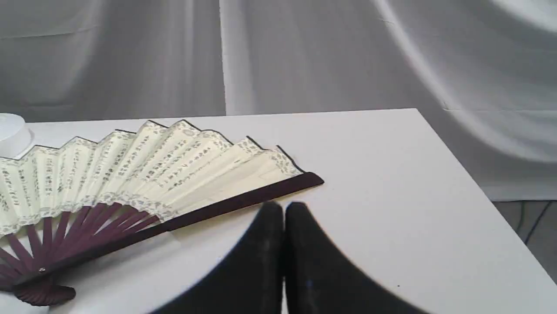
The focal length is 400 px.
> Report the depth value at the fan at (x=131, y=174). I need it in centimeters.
50.5cm or so.
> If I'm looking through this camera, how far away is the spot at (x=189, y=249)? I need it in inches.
I'd estimate 15.8in.
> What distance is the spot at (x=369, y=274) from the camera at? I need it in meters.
Looks like 0.364m.
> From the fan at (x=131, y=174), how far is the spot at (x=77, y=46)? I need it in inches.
My estimate is 40.3in.
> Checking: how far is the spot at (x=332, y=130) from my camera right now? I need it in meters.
The spot at (x=332, y=130) sits about 0.624m away.
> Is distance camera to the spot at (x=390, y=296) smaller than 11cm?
yep
